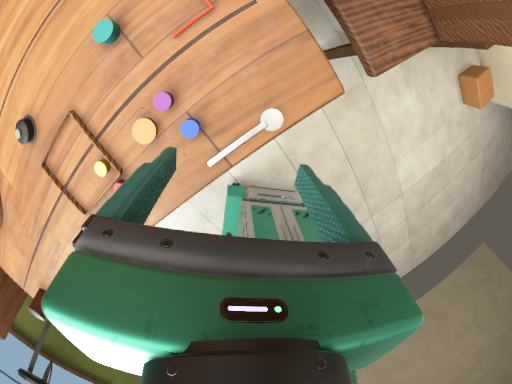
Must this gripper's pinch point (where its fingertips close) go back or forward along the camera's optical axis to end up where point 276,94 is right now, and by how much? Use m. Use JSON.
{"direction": "forward", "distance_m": 0.130}

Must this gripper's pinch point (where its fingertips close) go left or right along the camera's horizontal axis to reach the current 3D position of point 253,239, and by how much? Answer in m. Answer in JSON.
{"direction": "right", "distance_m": 0.017}

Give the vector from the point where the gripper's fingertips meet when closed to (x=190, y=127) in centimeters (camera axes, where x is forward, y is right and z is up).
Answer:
(12.6, -9.1, 8.2)

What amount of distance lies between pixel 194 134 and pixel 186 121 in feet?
0.086

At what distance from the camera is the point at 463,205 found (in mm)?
1693

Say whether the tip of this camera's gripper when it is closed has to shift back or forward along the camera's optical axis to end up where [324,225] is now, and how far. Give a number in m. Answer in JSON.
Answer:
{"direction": "back", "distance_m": 0.064}

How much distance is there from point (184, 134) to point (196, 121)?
0.097 ft

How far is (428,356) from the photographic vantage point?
1.840 metres

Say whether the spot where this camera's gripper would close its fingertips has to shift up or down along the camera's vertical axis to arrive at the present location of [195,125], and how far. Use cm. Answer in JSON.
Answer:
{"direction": "up", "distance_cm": 8.5}

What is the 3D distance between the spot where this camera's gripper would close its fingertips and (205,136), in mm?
184

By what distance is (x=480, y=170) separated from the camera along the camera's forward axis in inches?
58.31

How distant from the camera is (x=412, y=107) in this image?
1.133m

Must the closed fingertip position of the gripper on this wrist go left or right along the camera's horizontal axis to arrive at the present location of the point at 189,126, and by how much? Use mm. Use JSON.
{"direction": "left", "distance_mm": 92}

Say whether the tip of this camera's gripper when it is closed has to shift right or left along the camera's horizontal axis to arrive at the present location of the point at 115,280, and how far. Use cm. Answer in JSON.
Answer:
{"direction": "left", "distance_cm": 2.3}

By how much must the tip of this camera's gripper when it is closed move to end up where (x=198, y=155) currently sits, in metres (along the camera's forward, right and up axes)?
(0.169, -0.087, 0.041)

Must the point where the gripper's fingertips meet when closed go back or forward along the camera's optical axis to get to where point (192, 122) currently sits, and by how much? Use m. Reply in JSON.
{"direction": "forward", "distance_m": 0.123}

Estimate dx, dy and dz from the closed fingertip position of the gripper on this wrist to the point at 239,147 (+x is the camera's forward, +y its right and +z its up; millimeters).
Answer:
(170, -12, 55)

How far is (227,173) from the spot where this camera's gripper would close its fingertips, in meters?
1.069

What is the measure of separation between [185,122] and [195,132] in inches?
0.95

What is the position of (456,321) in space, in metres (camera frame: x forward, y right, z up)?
(1.896, 3.252, -2.101)
